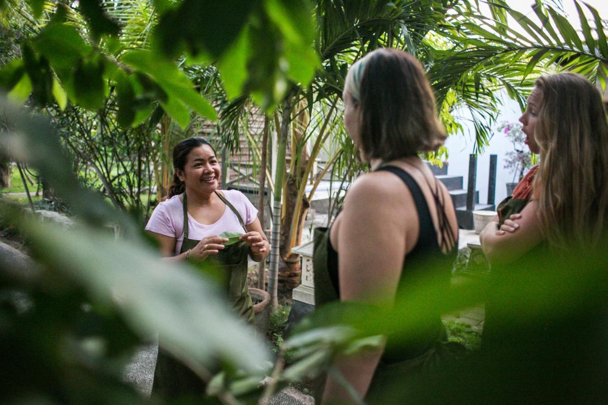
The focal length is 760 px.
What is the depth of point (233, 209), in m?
3.790
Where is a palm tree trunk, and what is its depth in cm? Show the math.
Position in the image: (277, 203)
Endpoints: (271, 304), (290, 92)
Span in the image = sqrt((290 - 271)^2 + (304 - 92)^2) = 213 px
Actual span: about 134.4 cm
Distance from the camera = focal length * actual span / span in the image = 760 * 134.4 / 213 = 479.5 cm
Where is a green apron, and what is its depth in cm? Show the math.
Position in the image: (238, 297)
Endpoints: (174, 398), (241, 217)
Span in the image = sqrt((241 - 174)^2 + (398 - 217)^2) = 193 px
Actual span: about 87.6 cm
Distance from the camera = focal length * actual span / span in the image = 760 * 87.6 / 193 = 345.0 cm
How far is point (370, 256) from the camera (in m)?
2.238
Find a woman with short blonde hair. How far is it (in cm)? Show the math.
Position in the image: (389, 220)
Endpoints: (382, 402), (394, 49)
Span in the image = sqrt((394 - 382)^2 + (402 - 49)^2) = 353 px
Actual span: about 108.2 cm
Distance from the camera = focal length * actual span / span in the image = 760 * 108.2 / 353 = 233.0 cm
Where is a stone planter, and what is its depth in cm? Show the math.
Position in the image: (261, 309)
Endpoints: (258, 288), (264, 334)
Span in the image = sqrt((264 - 258)^2 + (334 - 288)^2) = 46 px
Actual span: about 29.2 cm
Distance from the camera = focal length * actual span / span in the image = 760 * 29.2 / 46 = 482.4 cm
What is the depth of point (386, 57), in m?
2.389
